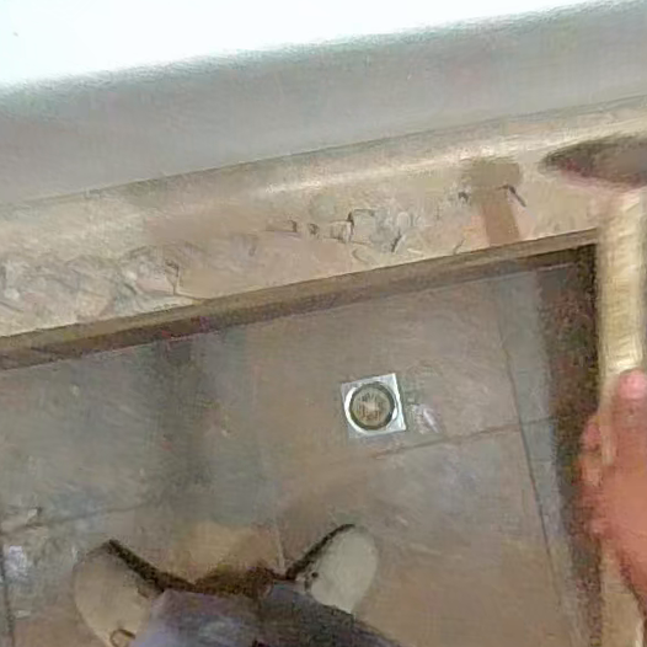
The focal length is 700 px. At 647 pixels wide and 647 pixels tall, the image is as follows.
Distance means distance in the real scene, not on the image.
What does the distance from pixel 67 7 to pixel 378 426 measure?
0.952 metres

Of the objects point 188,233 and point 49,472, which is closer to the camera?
point 188,233

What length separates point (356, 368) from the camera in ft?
4.164

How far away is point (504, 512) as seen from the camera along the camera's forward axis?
4.047 feet

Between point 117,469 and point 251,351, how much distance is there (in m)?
0.308

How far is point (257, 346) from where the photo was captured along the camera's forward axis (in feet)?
4.159

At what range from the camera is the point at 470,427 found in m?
1.256

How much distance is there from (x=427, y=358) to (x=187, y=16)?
0.881 metres

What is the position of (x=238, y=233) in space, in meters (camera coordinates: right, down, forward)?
(-0.054, -0.057, 0.443)

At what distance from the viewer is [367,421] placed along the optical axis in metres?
1.260

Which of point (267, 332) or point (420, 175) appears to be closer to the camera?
point (420, 175)

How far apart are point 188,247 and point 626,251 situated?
0.255 meters

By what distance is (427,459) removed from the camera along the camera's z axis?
1.253 meters

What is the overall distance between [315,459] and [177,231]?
2.871ft

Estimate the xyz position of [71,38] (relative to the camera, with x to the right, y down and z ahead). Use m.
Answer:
(-0.154, -0.174, 0.427)

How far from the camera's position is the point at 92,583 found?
116.9 cm

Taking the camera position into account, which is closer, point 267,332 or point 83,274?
point 83,274

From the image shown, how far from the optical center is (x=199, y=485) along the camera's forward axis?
1.243 m

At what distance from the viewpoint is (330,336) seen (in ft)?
4.170

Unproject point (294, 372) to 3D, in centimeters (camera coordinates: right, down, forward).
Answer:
(-5.3, 8.8, 127.3)

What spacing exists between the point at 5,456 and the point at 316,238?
984mm
